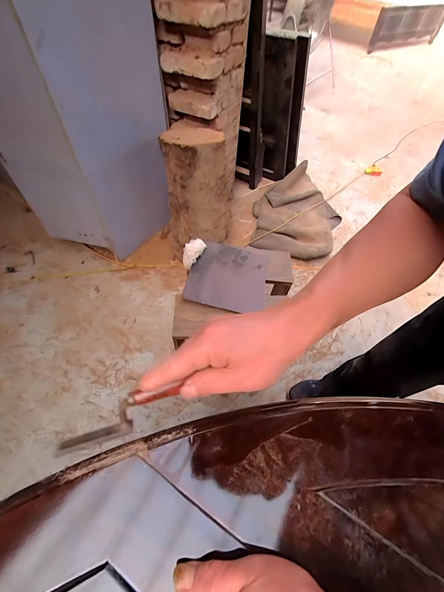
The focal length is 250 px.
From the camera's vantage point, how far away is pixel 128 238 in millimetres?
1369

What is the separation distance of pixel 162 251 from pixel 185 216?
1.054ft

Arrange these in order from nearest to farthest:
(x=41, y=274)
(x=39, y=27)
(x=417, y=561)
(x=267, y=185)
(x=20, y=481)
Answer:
1. (x=417, y=561)
2. (x=39, y=27)
3. (x=20, y=481)
4. (x=41, y=274)
5. (x=267, y=185)

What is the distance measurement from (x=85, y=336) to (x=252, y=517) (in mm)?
1077

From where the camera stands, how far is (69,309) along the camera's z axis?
116.7cm

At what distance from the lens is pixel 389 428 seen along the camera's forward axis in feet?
0.841

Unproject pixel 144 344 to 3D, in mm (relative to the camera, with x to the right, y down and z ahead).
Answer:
(-333, 209, 1066)

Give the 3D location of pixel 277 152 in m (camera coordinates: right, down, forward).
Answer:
(0.358, -0.927, 1.605)

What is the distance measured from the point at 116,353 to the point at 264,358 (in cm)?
101.6

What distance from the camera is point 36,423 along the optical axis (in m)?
0.927

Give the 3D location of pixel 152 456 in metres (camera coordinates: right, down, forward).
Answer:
(-0.066, 0.151, 0.233)

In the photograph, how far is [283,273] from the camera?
0.887 m

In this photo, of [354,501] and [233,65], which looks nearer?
[354,501]

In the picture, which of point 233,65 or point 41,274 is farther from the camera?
point 41,274

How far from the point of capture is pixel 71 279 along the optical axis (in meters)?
1.255

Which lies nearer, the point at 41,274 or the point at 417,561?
the point at 417,561

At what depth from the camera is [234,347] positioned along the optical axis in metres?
0.199

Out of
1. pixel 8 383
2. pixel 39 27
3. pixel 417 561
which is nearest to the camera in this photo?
pixel 417 561

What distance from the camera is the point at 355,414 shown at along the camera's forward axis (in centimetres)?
26.2

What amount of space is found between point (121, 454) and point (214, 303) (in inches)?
22.17

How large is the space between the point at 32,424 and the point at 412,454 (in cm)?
116.5

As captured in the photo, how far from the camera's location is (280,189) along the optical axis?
1687mm

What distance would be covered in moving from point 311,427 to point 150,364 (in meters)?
0.938
